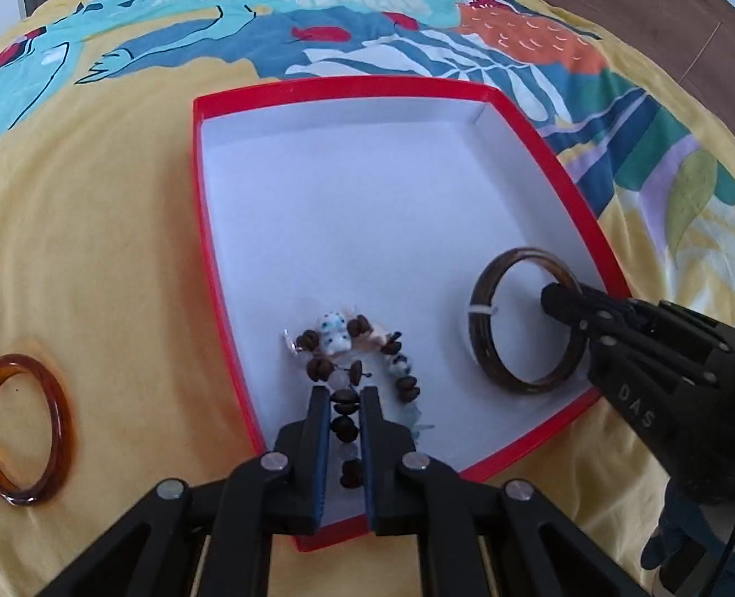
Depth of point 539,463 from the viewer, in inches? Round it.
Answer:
About 6 inches from the camera.
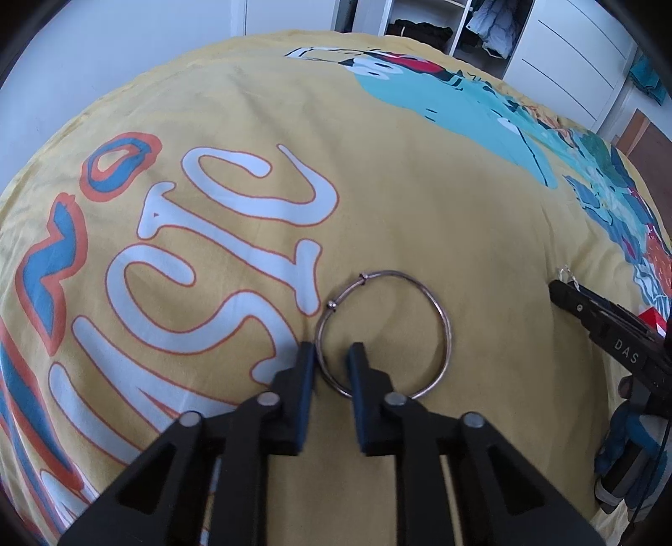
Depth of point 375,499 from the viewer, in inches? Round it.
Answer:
About 3 inches from the camera.
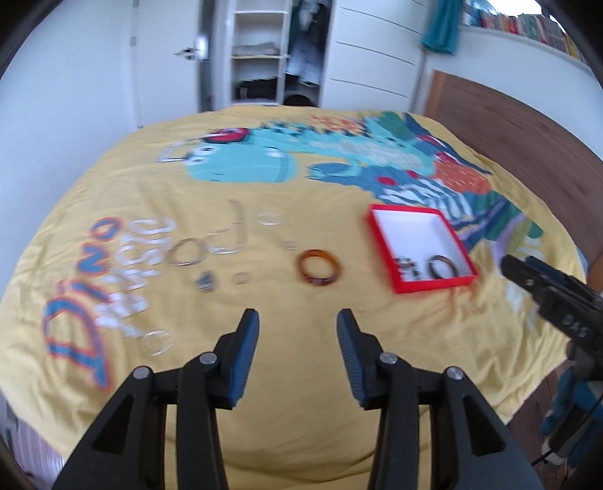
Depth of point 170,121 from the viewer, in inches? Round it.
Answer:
About 39 inches from the camera.
